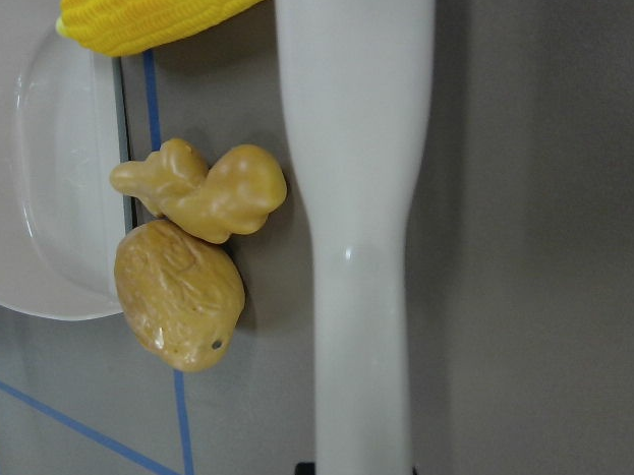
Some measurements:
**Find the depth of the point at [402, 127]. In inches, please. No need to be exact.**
5 inches.

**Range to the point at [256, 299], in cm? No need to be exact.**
27 centimetres.

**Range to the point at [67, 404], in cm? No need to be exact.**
44 centimetres.

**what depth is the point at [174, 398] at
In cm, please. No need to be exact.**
33 centimetres.

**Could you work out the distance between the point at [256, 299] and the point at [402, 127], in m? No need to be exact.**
0.16 metres.

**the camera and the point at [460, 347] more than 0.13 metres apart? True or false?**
True.

